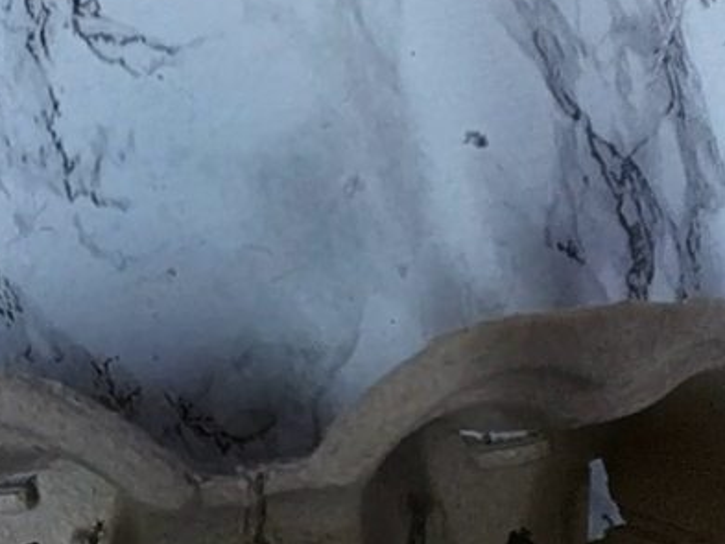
Relative to the camera, the surface at (478, 235) sits at a depth of 13.0 cm.
The estimated depth of the surface at (432, 325) from the camera is 12.9 cm.
The estimated depth of the surface at (548, 338) from the camera is 8.6 cm.
The surface at (629, 83) appears at a camera distance of 13.8 cm.
Measured point to point, the surface at (285, 390) and the surface at (382, 67) are 6.7 cm apart.
The camera is separated from the surface at (521, 308) by 13.3 cm.
The scene depth at the surface at (285, 390) is 12.3 cm.
Relative to the camera, the surface at (382, 67) sits at a depth of 12.4 cm.
